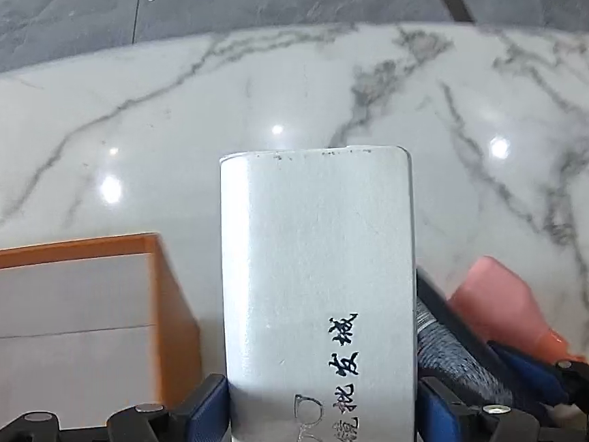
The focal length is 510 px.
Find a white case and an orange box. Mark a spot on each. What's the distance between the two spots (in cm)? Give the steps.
White case: at (319, 302), depth ≈ 12.6 cm
Orange box: at (5, 261), depth ≈ 21.3 cm
Offset in the image plane ≈ 15.5 cm
Depth offset = 21.3 - 12.6 = 8.7 cm
Total distance = √(offset in the image plane² + depth offset²) = √(15.5² + 8.7²) = 17.8 cm
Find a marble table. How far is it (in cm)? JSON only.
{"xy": [530, 166], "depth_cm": 39.6}
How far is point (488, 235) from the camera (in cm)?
36.3
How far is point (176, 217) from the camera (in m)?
0.350
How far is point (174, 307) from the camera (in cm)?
24.1
